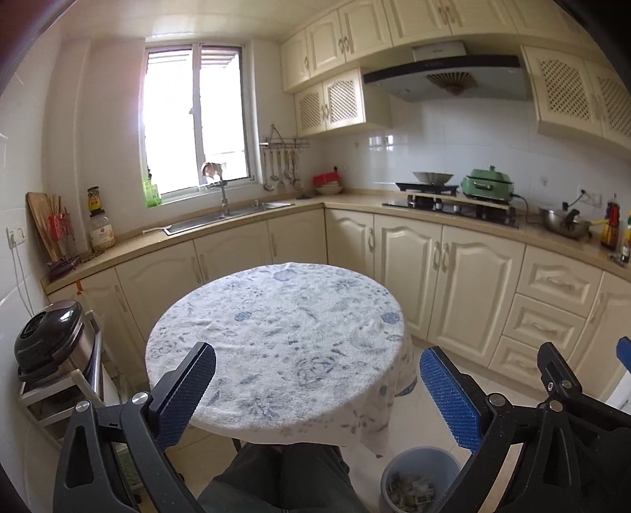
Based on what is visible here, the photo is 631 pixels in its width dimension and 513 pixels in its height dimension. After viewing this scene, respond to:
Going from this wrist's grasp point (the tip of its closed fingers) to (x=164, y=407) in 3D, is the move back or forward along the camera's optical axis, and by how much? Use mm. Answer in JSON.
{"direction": "back", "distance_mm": 68}

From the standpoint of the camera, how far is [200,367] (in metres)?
0.091

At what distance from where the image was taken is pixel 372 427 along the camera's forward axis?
1.175ft

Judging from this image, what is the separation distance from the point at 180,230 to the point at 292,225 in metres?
0.662

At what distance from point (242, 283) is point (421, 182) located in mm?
1102

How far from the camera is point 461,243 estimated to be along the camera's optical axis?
971 millimetres

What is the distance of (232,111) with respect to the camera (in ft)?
5.264

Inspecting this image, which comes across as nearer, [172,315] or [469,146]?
[172,315]

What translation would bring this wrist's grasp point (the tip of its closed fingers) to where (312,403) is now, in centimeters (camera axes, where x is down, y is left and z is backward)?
(14.4, 0.4, -18.3)

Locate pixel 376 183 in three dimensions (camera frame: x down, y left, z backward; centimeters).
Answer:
(-75.3, -49.2, -186.7)

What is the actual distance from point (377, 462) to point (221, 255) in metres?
1.220

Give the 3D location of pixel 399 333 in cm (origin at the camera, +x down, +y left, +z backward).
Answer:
(10.9, -16.0, -44.1)

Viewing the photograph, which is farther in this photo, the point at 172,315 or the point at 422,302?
the point at 422,302

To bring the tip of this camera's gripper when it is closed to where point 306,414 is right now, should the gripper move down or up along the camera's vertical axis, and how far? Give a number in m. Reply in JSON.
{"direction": "down", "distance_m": 0.153}

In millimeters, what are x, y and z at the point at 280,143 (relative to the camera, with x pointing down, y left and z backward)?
(-1118, 295, -1839)

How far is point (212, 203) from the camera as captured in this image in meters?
1.636

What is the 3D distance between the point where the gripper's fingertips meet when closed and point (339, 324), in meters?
0.366

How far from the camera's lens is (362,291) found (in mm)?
605

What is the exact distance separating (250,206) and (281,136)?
26.59 inches

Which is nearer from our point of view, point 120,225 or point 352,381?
point 352,381

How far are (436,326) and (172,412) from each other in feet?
4.485

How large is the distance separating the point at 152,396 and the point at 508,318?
1246mm

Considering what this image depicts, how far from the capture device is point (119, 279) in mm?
893

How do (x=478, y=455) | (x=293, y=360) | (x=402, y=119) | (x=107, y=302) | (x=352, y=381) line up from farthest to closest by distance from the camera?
(x=402, y=119)
(x=107, y=302)
(x=293, y=360)
(x=352, y=381)
(x=478, y=455)

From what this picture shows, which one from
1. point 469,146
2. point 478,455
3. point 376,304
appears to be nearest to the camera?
point 478,455

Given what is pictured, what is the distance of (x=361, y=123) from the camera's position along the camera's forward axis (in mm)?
1432

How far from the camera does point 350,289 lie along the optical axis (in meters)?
0.620
